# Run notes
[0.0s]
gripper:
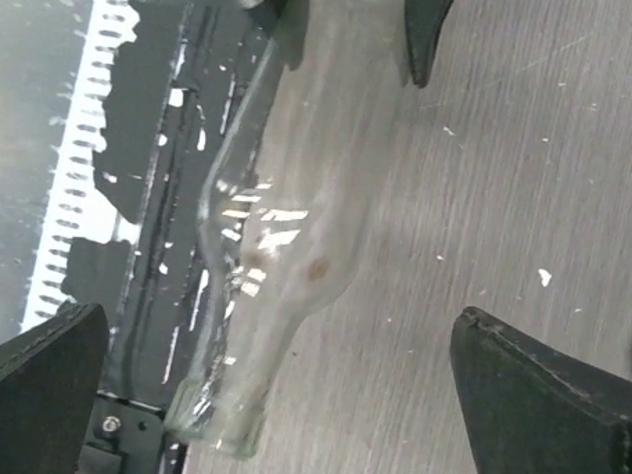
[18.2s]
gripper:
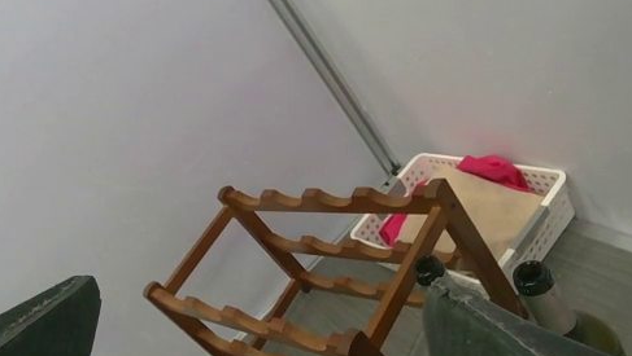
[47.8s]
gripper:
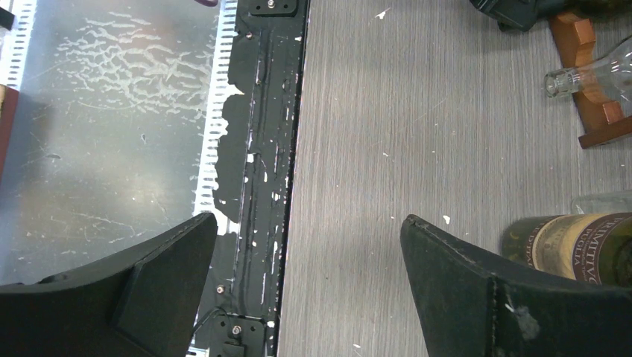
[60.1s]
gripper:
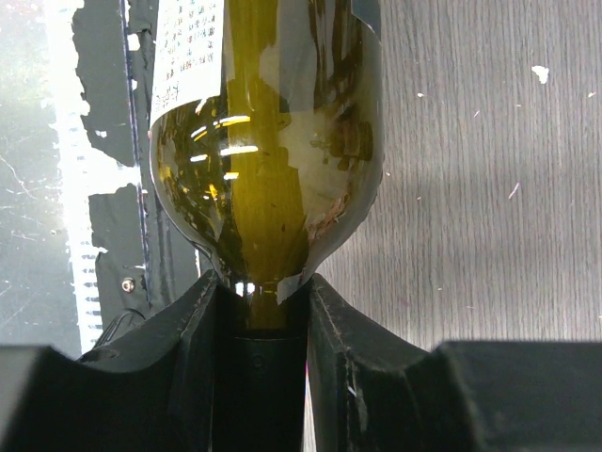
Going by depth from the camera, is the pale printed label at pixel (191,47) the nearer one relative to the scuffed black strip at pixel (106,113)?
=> yep
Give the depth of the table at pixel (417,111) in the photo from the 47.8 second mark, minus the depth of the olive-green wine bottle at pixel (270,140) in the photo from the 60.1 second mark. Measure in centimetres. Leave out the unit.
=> 30.3
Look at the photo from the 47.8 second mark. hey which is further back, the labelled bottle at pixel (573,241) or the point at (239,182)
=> point at (239,182)
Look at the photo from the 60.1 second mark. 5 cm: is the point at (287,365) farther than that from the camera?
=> yep
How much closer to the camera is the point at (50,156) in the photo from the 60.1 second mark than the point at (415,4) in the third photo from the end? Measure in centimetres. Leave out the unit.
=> 48.3
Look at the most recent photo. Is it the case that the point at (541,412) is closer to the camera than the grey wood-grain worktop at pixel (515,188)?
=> yep
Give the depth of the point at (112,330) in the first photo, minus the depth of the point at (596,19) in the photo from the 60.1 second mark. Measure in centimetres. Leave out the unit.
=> 16.7
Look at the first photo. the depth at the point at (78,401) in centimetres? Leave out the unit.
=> 12.9
